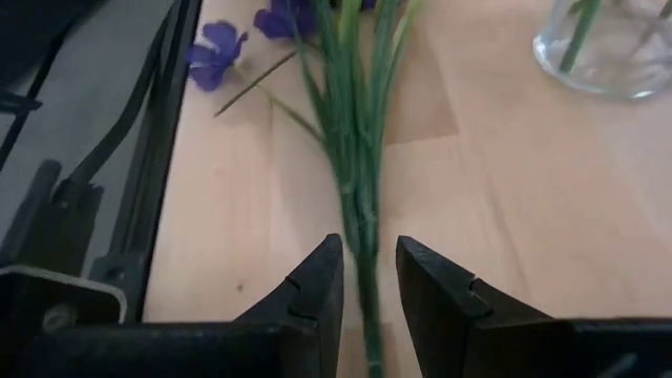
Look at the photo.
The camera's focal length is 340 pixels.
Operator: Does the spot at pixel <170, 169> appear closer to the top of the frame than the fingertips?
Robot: yes
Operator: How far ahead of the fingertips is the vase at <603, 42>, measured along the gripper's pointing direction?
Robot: 2.6 inches
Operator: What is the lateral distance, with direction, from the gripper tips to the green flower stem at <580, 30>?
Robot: 3.4 inches right
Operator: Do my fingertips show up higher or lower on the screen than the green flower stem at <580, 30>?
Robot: lower
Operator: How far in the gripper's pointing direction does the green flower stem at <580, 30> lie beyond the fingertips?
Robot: 2.1 inches
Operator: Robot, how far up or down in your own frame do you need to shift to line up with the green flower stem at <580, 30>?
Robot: 2.7 inches up
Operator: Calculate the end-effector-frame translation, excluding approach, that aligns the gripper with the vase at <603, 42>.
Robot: 4.1 inches right, 2.5 inches up
